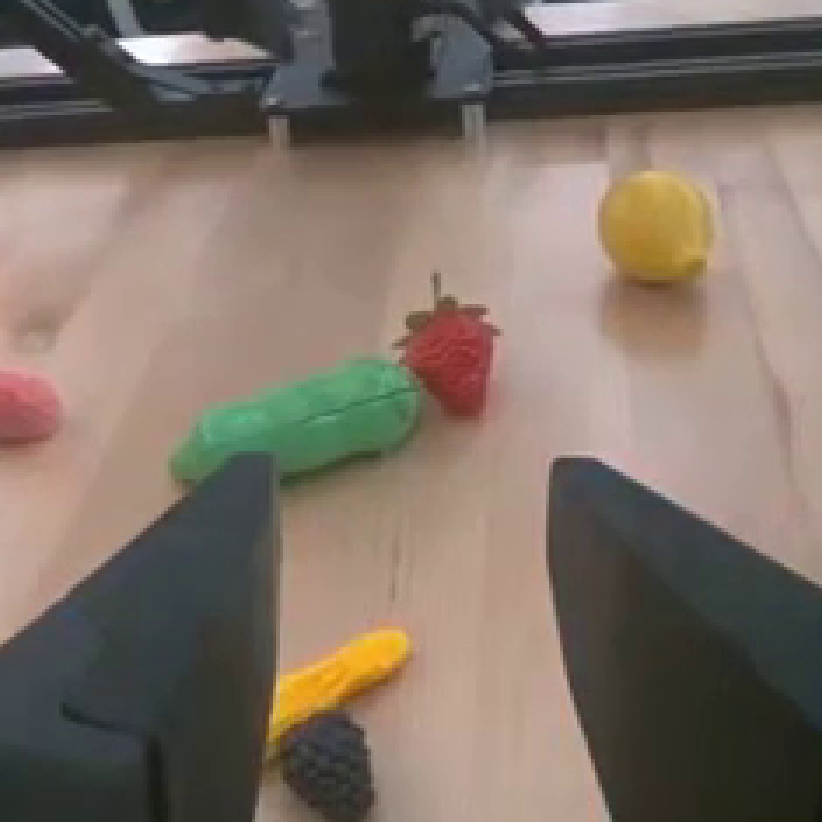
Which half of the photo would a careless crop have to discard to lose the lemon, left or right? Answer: right
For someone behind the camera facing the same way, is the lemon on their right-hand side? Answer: yes
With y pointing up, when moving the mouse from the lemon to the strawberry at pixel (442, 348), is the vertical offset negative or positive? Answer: negative
